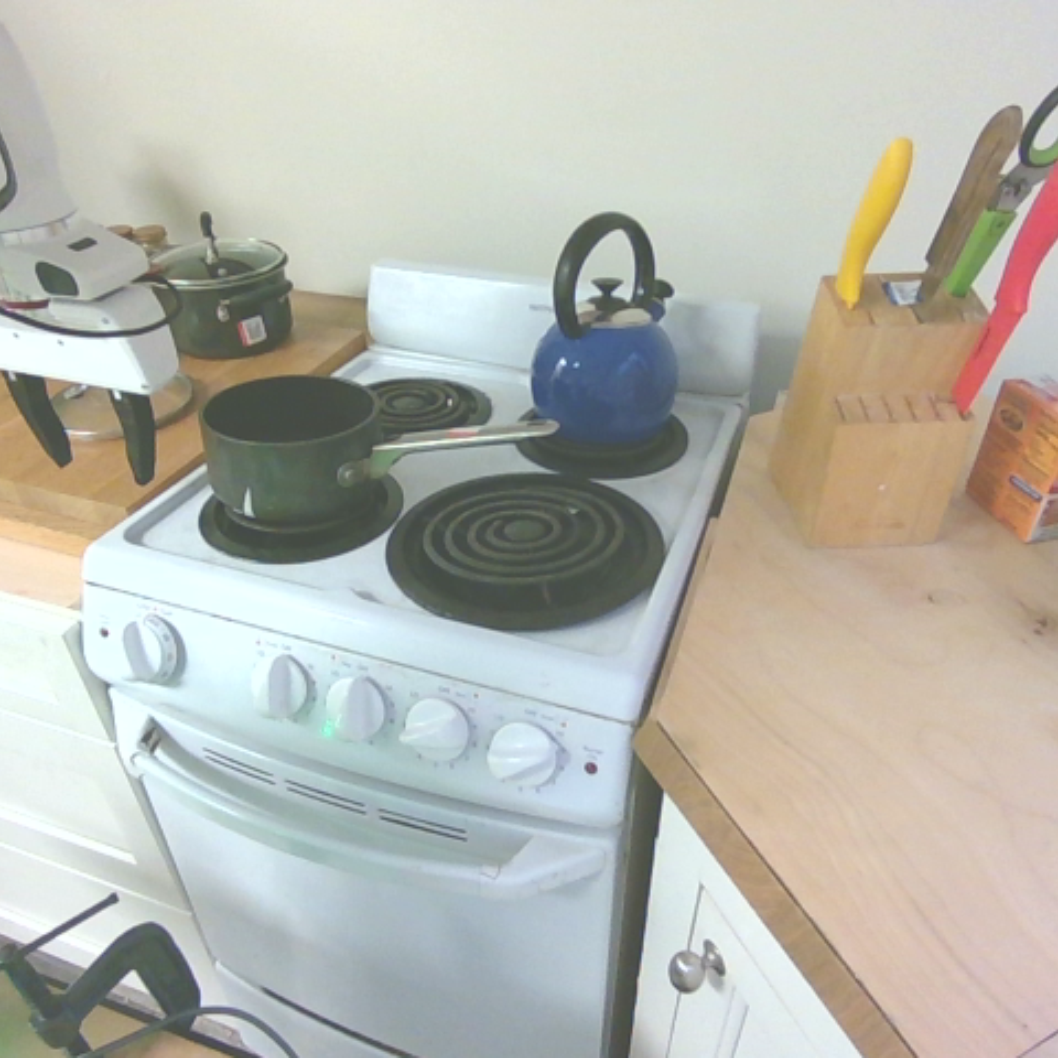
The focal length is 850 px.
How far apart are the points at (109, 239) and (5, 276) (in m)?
0.07
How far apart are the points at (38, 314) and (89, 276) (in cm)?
8.5
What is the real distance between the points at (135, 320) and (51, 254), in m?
0.07
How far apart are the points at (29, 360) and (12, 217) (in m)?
0.13
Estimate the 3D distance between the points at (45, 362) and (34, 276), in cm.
9.0
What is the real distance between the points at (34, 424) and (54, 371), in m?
0.08
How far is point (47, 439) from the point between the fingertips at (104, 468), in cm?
5.1
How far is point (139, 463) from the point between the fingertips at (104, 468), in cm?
5.5
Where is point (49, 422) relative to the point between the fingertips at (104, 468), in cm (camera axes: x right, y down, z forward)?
-3.9, -3.8, -1.5
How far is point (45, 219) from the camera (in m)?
0.60
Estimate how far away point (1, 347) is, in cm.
67.2
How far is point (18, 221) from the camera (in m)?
0.58
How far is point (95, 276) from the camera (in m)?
0.59
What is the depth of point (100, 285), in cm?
59.4
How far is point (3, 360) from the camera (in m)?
0.68
